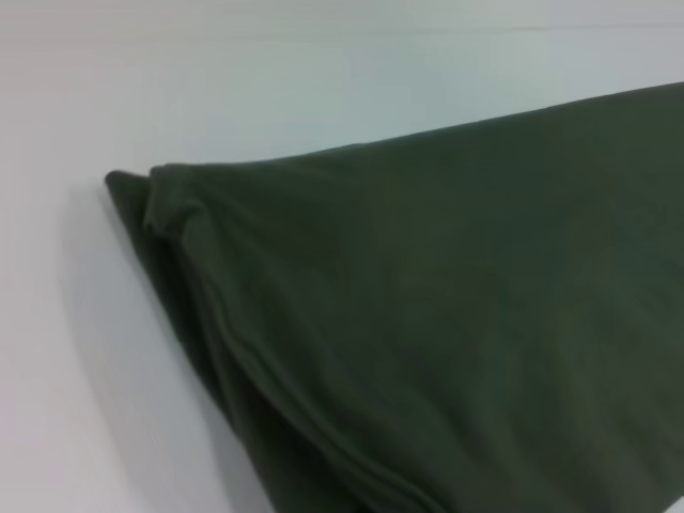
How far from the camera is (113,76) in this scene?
1.107 ft

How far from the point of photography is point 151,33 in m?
0.371

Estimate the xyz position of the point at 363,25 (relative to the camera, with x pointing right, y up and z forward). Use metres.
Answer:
(0.020, 0.163, 0.452)

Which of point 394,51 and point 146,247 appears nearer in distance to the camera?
point 146,247

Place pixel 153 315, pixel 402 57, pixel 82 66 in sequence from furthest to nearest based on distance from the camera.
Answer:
pixel 402 57, pixel 82 66, pixel 153 315

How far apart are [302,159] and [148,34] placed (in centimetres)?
12.3

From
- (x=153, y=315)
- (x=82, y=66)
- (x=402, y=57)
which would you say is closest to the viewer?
(x=153, y=315)

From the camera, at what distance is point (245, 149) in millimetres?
331

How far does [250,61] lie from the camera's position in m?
0.383

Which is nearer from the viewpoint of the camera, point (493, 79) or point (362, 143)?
point (362, 143)

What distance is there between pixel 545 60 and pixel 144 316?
384 millimetres

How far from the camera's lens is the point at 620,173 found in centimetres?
41.8

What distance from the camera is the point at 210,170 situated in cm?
30.6

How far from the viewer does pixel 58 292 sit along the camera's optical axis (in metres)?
0.249

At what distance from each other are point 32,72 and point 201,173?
10.2cm

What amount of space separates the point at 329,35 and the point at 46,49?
176mm

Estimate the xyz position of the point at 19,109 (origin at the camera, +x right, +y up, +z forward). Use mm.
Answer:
(-145, 70, 303)

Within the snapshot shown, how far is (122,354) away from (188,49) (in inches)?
7.99

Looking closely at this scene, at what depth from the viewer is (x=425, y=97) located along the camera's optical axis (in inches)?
16.33

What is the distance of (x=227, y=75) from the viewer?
1.204ft

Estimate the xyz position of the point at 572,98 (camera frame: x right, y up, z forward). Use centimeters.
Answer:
(17.2, 11.7, 47.4)

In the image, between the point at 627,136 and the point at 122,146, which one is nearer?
the point at 122,146
